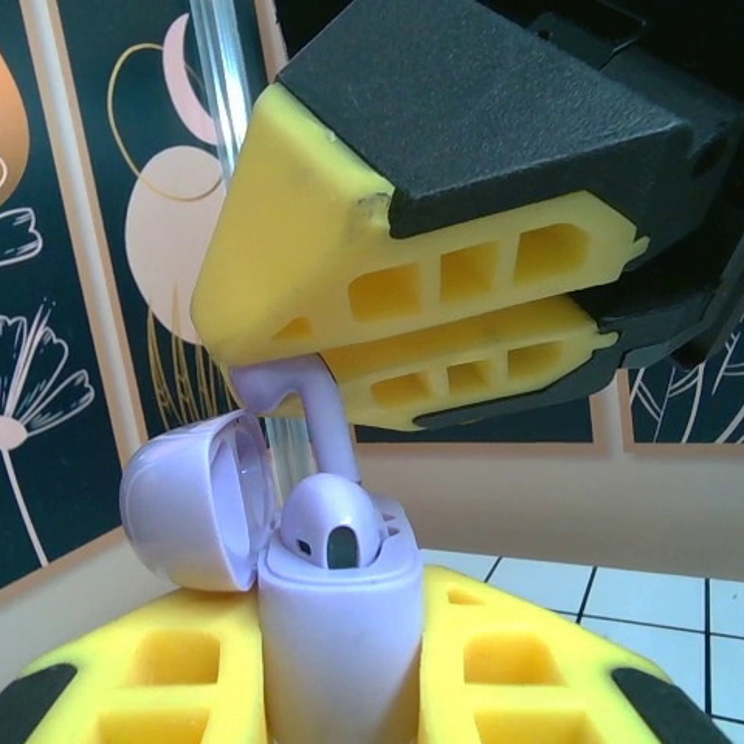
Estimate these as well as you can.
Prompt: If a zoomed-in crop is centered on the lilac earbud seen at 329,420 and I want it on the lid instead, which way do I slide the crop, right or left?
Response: left

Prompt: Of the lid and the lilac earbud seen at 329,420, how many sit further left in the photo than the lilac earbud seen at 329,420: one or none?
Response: one

